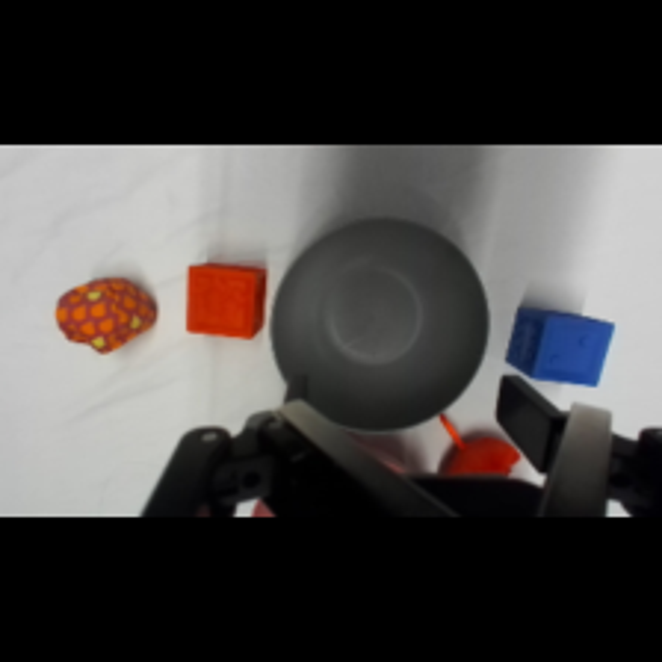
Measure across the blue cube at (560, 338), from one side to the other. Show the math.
Physical size: about 5.6 cm
Opposite edges: (552, 380), (566, 313)
Size in the image = sqrt((566 - 552)^2 + (380 - 313)^2) = 68 px
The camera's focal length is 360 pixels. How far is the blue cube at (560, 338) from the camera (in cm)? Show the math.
Depth = focal length * physical size / size in the image = 360 * 5.6 / 68 = 29.6 cm
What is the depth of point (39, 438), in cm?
36.9
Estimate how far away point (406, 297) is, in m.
0.332
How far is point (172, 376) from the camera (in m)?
0.354
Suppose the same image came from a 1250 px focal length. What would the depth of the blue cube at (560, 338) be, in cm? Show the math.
Depth = focal length * physical size / size in the image = 1250 * 5.6 / 68 = 102.9 cm
